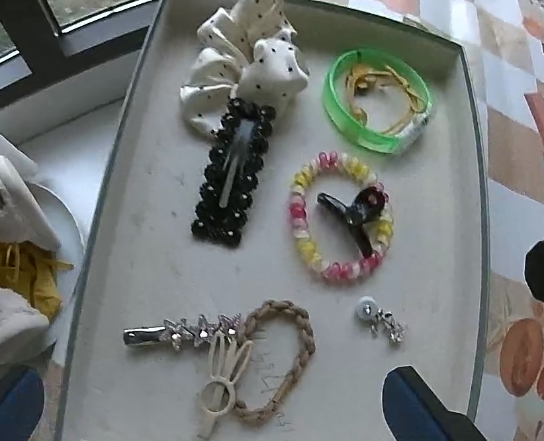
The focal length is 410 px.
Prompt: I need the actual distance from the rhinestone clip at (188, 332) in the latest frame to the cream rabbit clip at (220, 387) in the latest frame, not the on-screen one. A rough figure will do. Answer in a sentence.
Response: The distance separating the rhinestone clip at (188, 332) in the latest frame and the cream rabbit clip at (220, 387) in the latest frame is roughly 3 cm.

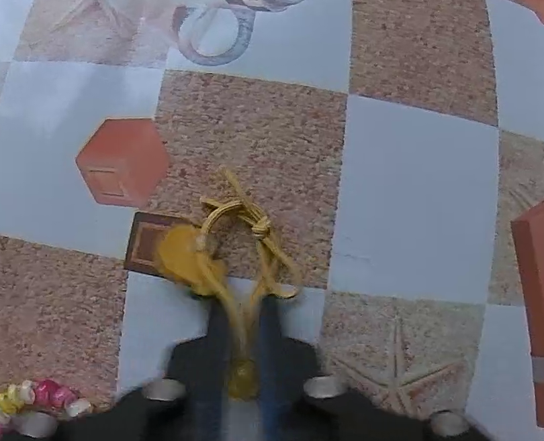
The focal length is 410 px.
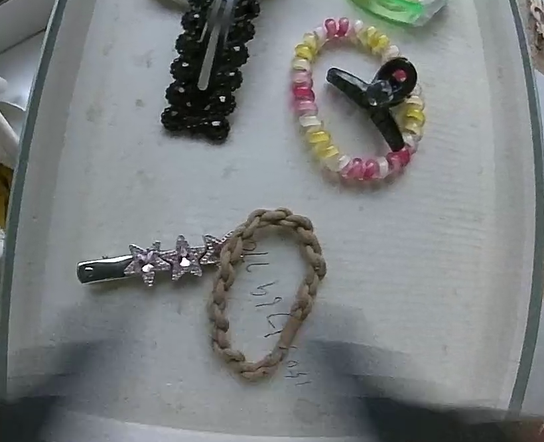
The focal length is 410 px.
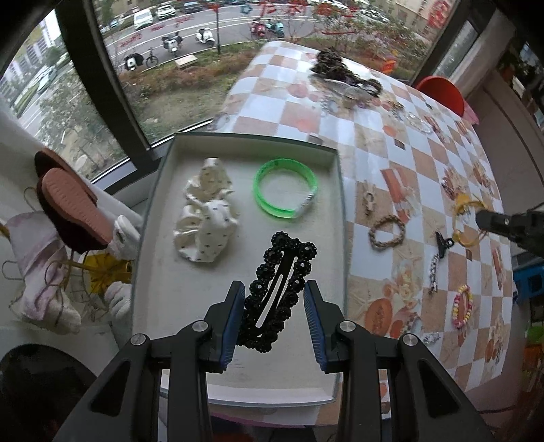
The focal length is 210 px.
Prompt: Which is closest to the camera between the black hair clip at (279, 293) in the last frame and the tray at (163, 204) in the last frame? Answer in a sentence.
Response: The black hair clip at (279, 293) in the last frame and the tray at (163, 204) in the last frame differ in depth, and the closer of them is the black hair clip.

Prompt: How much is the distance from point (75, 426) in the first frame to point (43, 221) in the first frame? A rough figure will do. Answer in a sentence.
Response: Taking depth into account, point (75, 426) in the first frame and point (43, 221) in the first frame are 56 cm apart.

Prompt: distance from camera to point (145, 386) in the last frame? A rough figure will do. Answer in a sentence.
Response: The z-distance from the camera to point (145, 386) in the last frame is 4 cm.

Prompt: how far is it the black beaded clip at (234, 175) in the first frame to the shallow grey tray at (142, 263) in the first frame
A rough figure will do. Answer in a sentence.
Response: Taking depth into account, the black beaded clip at (234, 175) in the first frame and the shallow grey tray at (142, 263) in the first frame are 7 cm apart.

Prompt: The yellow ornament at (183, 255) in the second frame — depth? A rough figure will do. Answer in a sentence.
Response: The distance from the camera to the yellow ornament at (183, 255) in the second frame comes out to 13 cm.

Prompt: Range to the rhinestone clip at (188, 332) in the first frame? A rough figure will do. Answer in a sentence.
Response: The distance from the camera to the rhinestone clip at (188, 332) in the first frame comes out to 20 cm.

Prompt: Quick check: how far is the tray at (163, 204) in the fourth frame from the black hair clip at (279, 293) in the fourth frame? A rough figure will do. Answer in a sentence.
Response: Taking depth into account, the tray at (163, 204) in the fourth frame and the black hair clip at (279, 293) in the fourth frame are 19 cm apart.

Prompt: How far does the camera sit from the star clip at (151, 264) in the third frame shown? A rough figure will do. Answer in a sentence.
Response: The camera is separated from the star clip at (151, 264) in the third frame shown by 15 cm.

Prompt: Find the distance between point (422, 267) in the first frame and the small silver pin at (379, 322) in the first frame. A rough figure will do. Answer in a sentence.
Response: The distance of point (422, 267) in the first frame from the small silver pin at (379, 322) in the first frame is about 4 cm.

